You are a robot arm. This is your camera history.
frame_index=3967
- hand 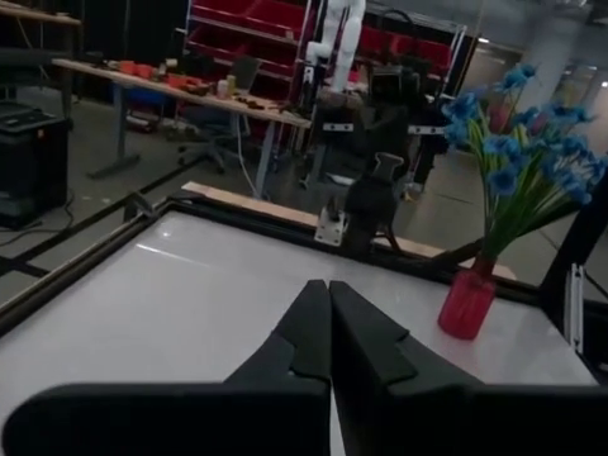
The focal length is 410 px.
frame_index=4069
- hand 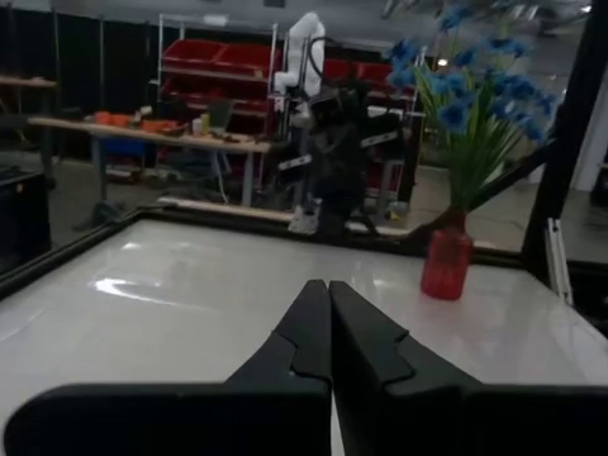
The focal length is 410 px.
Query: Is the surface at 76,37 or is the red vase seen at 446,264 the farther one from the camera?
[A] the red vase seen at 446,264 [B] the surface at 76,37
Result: B
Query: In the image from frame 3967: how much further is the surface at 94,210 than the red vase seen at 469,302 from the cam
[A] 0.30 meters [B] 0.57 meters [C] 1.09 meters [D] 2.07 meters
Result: D
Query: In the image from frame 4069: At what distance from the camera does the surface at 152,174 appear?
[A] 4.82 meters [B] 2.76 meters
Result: A
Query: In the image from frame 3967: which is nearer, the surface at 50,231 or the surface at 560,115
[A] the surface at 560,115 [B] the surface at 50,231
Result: A
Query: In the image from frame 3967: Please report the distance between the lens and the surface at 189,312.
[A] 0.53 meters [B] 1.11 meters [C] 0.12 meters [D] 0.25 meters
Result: A
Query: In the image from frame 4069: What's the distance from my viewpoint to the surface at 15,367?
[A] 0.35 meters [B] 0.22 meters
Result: A
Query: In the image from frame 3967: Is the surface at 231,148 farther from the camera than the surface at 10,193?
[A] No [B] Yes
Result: B
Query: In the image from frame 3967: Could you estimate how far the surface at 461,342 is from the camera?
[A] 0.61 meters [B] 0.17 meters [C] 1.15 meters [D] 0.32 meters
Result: A
